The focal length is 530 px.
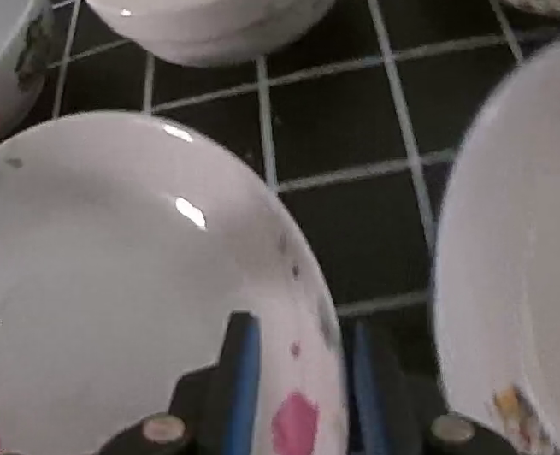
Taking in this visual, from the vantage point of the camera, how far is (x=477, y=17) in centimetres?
18.8

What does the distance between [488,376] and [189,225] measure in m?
0.099

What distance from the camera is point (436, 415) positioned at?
0.083m

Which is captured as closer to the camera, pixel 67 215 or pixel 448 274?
pixel 448 274

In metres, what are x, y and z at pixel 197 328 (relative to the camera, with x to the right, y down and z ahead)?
(-0.026, 0.032, 0.159)

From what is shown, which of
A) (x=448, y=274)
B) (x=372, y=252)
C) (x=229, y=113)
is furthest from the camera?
(x=229, y=113)

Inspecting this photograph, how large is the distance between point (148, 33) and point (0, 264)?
0.348 feet

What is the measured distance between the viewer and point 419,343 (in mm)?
151

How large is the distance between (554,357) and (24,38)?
214mm

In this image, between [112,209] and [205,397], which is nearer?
[205,397]

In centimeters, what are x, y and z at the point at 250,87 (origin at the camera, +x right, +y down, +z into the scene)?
(-1.2, -5.5, 20.1)

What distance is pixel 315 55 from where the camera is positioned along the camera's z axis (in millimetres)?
199

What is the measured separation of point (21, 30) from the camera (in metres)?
0.174

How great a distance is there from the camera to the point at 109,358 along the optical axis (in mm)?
166

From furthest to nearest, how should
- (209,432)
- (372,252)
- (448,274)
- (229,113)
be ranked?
(229,113) > (372,252) > (448,274) > (209,432)

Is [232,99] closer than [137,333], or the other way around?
[137,333]

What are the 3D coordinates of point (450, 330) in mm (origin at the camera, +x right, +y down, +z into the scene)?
(40, 25, 118)

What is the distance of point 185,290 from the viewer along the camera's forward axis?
0.164 meters

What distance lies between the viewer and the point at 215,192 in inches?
6.03

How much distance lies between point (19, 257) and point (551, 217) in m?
0.188

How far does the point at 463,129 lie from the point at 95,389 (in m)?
0.155

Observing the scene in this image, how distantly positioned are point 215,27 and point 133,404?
12.4 cm

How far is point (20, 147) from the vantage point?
0.173m
